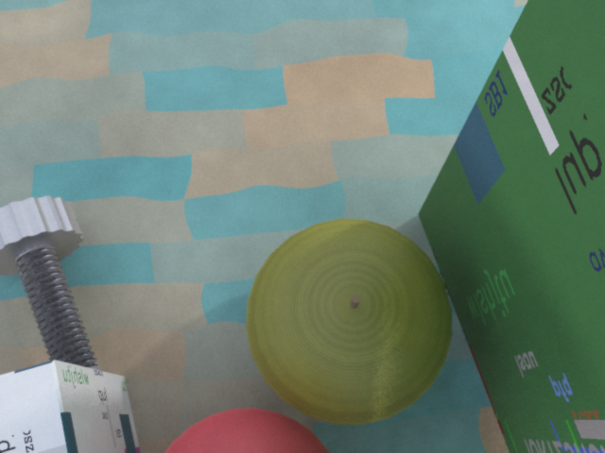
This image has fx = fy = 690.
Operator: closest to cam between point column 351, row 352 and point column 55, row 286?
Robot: point column 351, row 352
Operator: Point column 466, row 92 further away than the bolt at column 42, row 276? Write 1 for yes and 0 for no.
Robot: 1
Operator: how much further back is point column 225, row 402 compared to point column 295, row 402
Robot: ~4.3 cm
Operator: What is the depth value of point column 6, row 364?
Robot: ~27.2 cm
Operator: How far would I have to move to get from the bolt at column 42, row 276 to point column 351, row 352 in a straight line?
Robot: ~12.3 cm
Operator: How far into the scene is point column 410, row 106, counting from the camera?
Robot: ~30.1 cm
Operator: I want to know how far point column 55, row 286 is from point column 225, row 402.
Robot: ~7.8 cm
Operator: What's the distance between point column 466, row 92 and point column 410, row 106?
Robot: ~2.6 cm
